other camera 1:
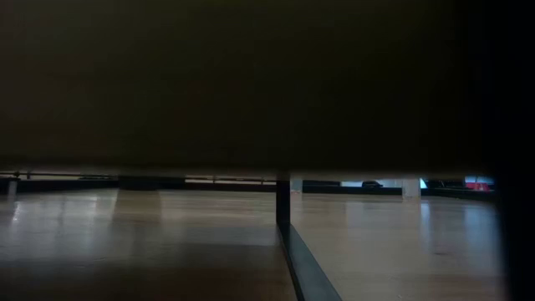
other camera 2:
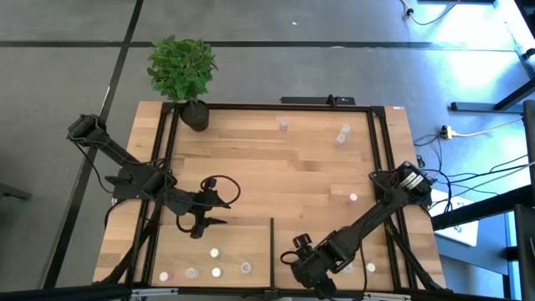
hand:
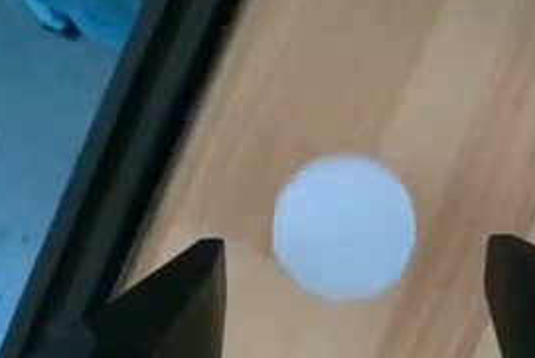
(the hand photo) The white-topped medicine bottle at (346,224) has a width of 2.6 cm.
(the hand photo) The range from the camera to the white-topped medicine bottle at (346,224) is 11.6 cm.
